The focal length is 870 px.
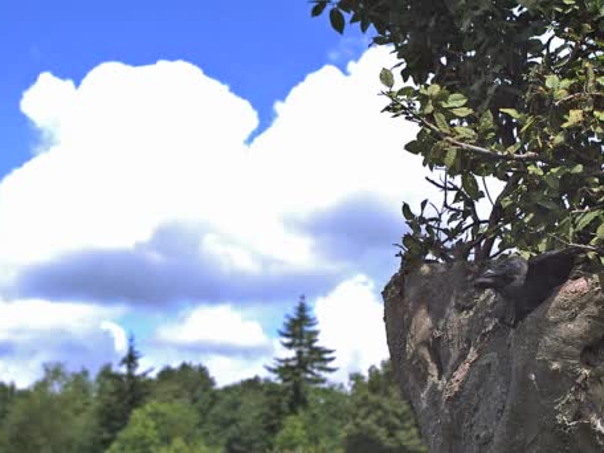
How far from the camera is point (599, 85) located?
4281mm

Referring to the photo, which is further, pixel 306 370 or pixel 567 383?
pixel 306 370

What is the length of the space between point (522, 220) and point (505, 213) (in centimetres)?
32

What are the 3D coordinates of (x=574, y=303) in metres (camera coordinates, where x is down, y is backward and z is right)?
(0.35, -3.90, 1.23)

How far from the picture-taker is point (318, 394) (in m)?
62.4

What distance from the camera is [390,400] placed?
43239mm

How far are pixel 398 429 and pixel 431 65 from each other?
39.1 m

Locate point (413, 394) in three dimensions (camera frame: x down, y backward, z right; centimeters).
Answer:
(103, -534, 69)

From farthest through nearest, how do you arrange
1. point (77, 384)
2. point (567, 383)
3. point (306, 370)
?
point (77, 384) > point (306, 370) > point (567, 383)

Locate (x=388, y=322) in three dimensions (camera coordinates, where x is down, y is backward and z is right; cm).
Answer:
(61, -554, 55)

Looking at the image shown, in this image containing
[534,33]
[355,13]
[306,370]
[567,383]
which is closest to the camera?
[567,383]

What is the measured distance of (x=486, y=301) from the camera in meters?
4.82

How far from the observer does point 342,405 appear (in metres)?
59.9

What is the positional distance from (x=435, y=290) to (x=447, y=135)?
110 centimetres

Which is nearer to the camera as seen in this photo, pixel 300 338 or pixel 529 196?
pixel 529 196

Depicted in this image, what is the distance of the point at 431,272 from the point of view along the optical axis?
5.29 metres

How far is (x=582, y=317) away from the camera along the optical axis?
3875 mm

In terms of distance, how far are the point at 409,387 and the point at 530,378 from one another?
1434 mm

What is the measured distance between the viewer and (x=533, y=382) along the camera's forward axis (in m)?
4.03

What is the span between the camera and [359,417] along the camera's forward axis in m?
44.0

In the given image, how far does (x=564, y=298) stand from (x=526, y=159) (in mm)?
864

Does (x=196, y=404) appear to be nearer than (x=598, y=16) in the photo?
No

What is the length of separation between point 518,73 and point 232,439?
58745mm
